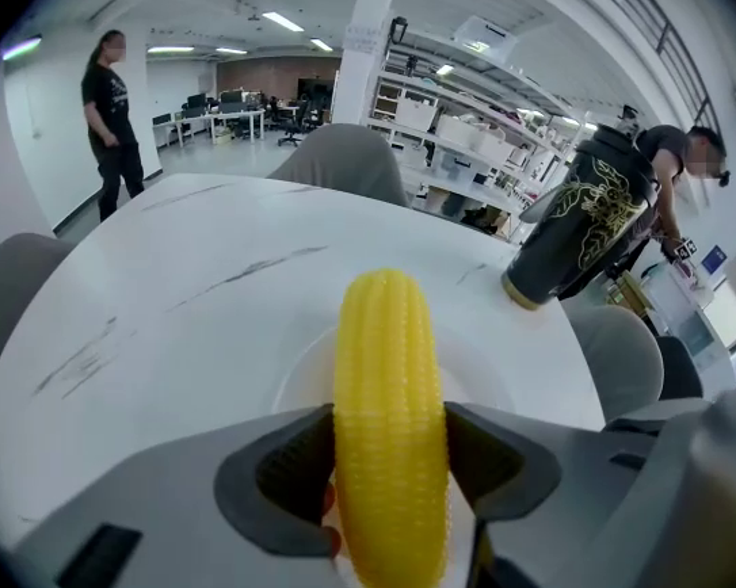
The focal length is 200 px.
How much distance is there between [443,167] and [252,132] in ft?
15.989

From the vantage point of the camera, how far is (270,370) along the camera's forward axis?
11.6cm

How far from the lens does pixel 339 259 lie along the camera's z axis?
0.638 feet

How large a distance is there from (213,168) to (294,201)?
4.053 meters

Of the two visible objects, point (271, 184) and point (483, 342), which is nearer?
point (483, 342)

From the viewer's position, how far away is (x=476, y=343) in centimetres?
15.7

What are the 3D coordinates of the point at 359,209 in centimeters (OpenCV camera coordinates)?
(-1.2, -11.5, 26.8)

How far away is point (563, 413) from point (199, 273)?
1.136 feet

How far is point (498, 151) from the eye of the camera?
142.1 cm

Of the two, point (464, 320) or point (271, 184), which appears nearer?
point (464, 320)

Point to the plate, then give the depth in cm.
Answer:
(309, 362), 12.2 cm

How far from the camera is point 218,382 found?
0.341 ft

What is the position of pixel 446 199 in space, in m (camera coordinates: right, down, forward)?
(0.910, -1.127, 2.201)

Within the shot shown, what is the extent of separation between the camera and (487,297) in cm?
20.1

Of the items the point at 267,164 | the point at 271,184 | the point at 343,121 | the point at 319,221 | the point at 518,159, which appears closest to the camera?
the point at 319,221

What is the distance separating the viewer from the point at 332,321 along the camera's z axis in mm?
148

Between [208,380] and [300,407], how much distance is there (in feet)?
0.201

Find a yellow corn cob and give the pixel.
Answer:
[388, 417]

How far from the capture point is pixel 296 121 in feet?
12.614
